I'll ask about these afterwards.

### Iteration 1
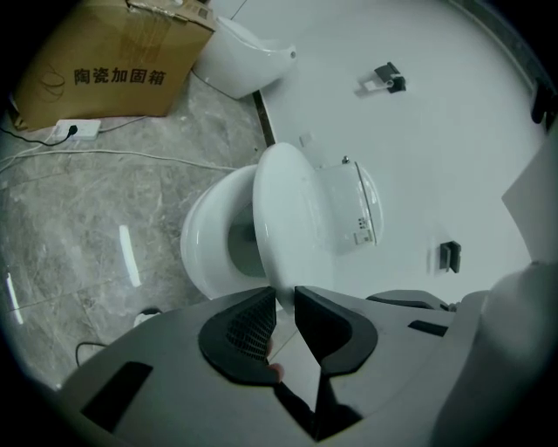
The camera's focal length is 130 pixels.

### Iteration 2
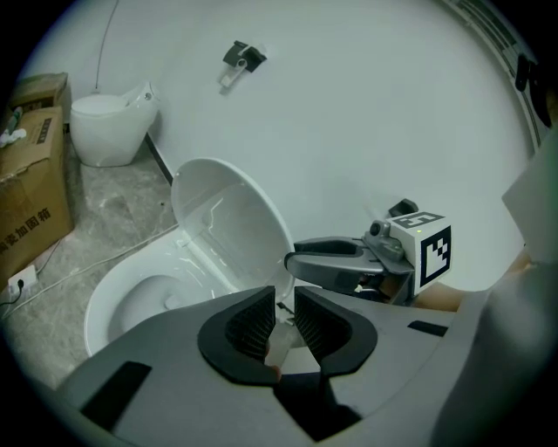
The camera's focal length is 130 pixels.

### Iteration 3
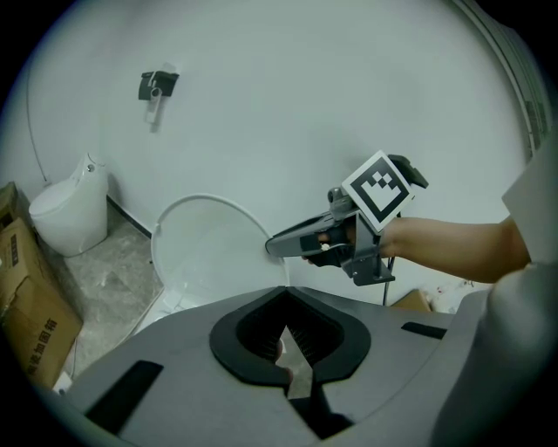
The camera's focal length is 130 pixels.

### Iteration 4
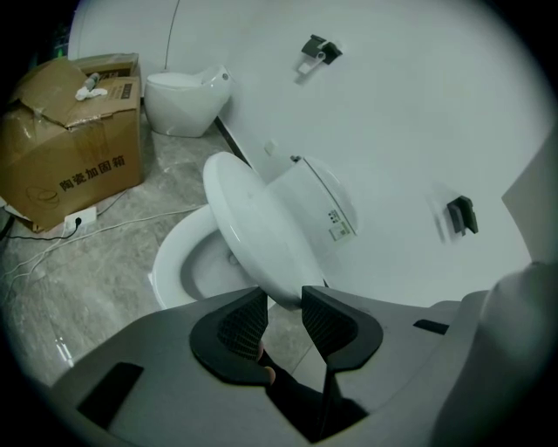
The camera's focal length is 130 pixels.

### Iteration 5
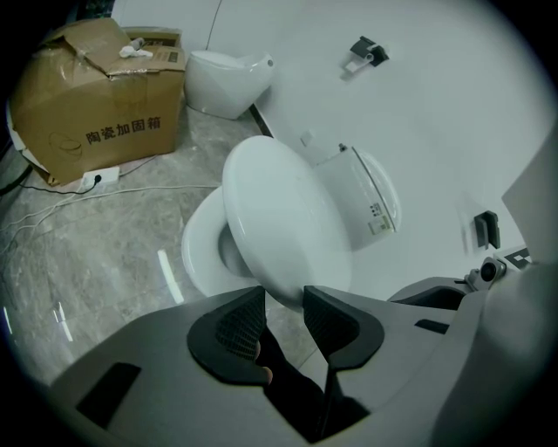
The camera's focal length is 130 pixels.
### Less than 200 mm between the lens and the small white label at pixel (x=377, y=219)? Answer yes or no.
no

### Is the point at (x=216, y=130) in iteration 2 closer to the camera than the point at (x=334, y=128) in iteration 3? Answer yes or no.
no

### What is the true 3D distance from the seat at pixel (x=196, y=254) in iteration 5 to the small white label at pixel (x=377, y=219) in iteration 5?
~553 mm

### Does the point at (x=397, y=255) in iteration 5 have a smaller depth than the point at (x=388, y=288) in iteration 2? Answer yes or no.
no

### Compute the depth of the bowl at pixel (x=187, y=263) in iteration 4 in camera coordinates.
~306 mm

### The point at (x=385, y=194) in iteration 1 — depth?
~650 mm

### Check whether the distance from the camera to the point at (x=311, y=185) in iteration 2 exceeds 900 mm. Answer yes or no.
no

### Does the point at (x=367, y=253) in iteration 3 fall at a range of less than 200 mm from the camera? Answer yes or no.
yes

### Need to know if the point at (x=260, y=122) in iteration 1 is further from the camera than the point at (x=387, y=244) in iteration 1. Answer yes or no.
yes

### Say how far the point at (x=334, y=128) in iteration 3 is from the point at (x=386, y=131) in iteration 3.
~198 mm

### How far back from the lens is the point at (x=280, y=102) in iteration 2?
~484 mm

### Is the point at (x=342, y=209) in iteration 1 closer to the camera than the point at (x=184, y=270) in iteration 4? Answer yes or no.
no

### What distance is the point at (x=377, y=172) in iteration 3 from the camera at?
~116 mm

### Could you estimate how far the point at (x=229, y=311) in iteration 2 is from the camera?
~62 mm

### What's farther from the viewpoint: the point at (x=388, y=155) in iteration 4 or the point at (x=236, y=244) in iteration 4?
the point at (x=388, y=155) in iteration 4

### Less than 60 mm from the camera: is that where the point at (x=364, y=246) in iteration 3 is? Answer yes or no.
no

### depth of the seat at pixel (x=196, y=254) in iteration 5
~198 mm

